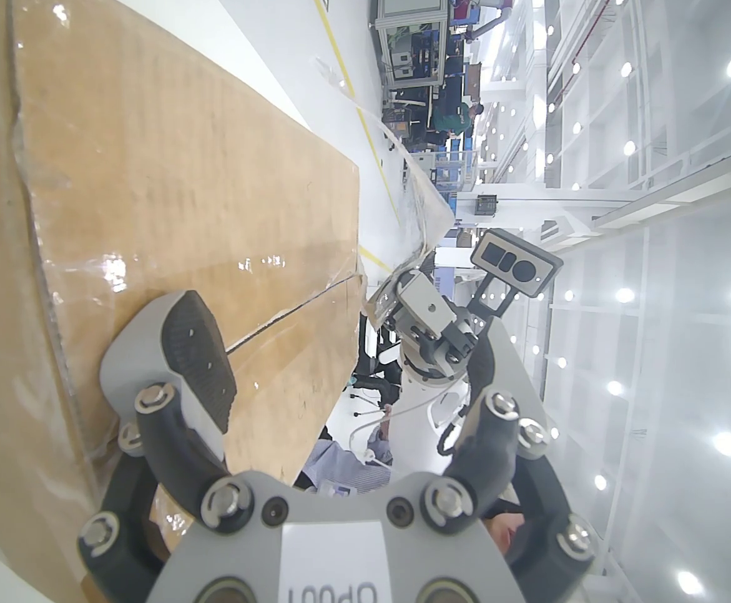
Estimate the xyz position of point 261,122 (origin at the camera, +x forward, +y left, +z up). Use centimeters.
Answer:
(13.3, 4.8, 8.2)

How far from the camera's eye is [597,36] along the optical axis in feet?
14.666

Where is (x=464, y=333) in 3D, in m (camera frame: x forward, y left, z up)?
(0.231, -0.075, -0.024)

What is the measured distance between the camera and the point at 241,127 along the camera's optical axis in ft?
0.393

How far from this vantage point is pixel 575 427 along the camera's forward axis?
532.2 centimetres

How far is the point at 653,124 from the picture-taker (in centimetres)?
374.8

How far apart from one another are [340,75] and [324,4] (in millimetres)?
542

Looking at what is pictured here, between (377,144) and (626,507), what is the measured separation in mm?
6233

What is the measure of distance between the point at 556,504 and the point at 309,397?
0.182 m

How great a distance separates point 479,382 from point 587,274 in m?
6.407

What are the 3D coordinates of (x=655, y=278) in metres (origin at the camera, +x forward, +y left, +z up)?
(3.886, -3.763, 0.292)

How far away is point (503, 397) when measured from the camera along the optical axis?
8.1 centimetres

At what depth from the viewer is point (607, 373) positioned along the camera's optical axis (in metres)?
4.656

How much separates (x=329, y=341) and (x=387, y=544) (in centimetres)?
21.7

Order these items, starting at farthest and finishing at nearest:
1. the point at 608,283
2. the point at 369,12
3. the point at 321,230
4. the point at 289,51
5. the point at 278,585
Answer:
the point at 608,283 > the point at 369,12 > the point at 289,51 > the point at 321,230 > the point at 278,585

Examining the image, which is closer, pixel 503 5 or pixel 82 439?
pixel 82 439

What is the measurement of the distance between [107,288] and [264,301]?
0.263ft

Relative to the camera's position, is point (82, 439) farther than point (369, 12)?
No

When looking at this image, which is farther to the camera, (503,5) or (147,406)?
(503,5)

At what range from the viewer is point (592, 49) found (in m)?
4.615

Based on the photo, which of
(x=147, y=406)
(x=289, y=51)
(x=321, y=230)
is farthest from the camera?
(x=289, y=51)

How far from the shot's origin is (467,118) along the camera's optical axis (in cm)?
474.3

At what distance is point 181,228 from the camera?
9.4cm
